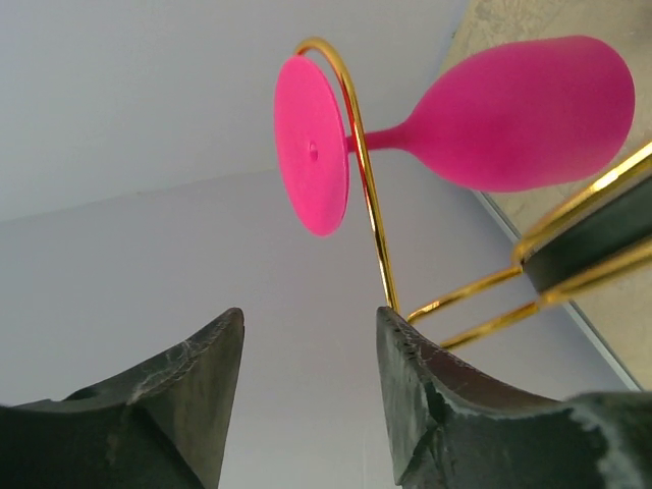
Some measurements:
Quick one: depth of the surface at (543, 157)? Round it. Tell me briefly. -> 19cm or so.
Is the surface at (600, 323) at less than 91cm from the camera? -> Yes.
Find the depth of the surface at (215, 369). Round it. Tell me briefly. -> About 11cm.
Compared with the surface at (172, 380), is the surface at (365, 73) farther from the camera? -> Yes.
Distance, the surface at (359, 87) to the surface at (172, 380)? Round it. Tell me briefly. -> Looks like 48cm.
Along the viewing direction, how far away is the surface at (359, 87)? Round it. Tell me briefly. -> 49cm from the camera.
Say the depth of the surface at (443, 316). Round it. Tell me briefly. -> Estimated at 46cm.
Kindly provide the distance between the surface at (543, 157) and the surface at (365, 73). Round it. Tell me briefly. -> Around 34cm.
